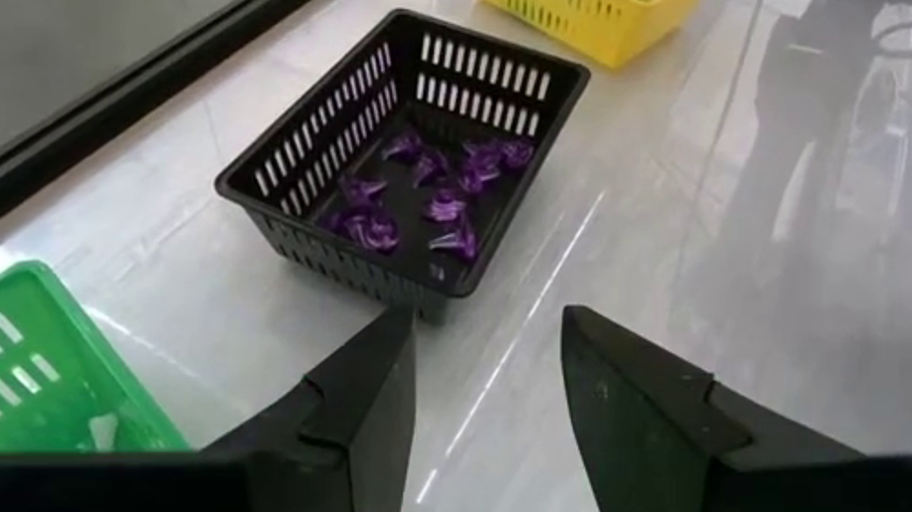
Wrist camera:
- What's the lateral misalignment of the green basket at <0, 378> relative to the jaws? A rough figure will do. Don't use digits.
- left: seventeen centimetres
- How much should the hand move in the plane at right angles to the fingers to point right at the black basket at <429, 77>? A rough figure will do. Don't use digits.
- left: two centimetres, then up: two centimetres
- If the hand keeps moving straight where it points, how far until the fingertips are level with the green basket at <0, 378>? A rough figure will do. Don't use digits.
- eight centimetres
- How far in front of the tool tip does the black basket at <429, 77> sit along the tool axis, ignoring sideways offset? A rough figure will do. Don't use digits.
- twenty-four centimetres
